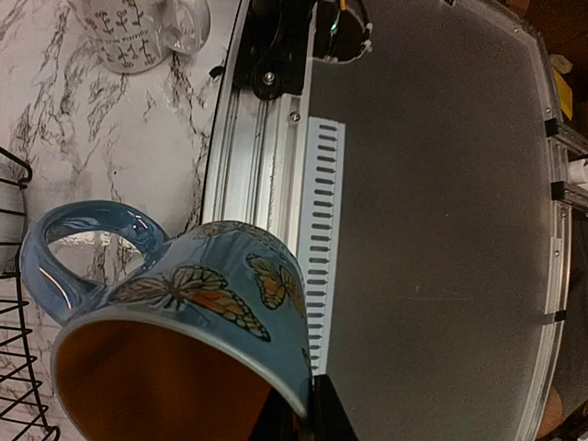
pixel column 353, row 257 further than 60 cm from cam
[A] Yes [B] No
B

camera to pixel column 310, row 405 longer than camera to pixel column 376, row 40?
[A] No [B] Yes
A

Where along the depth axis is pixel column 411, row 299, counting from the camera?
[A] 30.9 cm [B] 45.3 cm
A

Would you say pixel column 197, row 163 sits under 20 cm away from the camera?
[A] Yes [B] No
B

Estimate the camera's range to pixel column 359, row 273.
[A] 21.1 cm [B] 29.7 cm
B

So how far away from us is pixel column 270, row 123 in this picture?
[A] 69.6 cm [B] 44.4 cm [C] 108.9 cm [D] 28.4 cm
D

